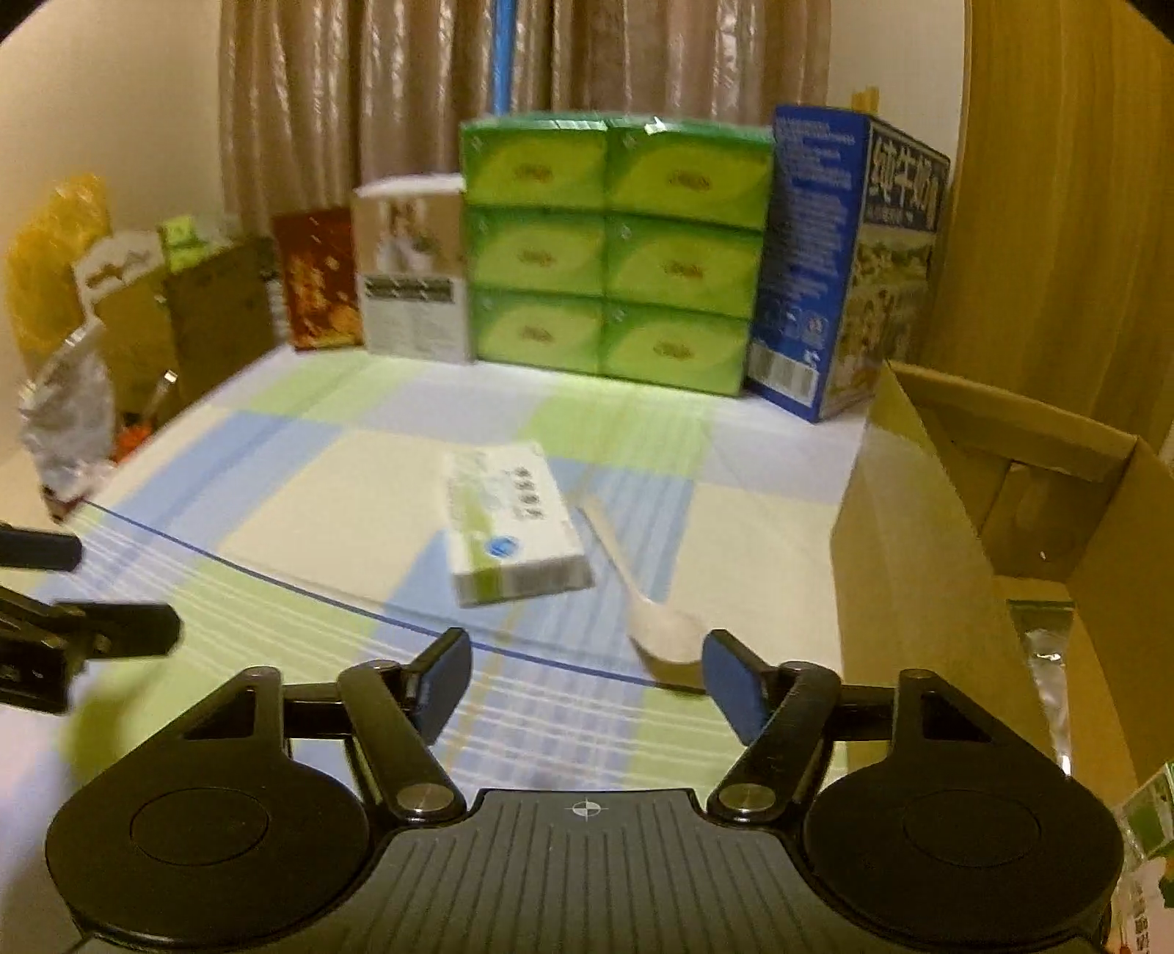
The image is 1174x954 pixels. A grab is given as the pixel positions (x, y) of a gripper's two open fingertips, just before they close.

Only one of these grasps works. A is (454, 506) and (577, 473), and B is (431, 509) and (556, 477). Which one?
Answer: B

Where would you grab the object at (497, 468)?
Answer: [[430, 534], [575, 512]]

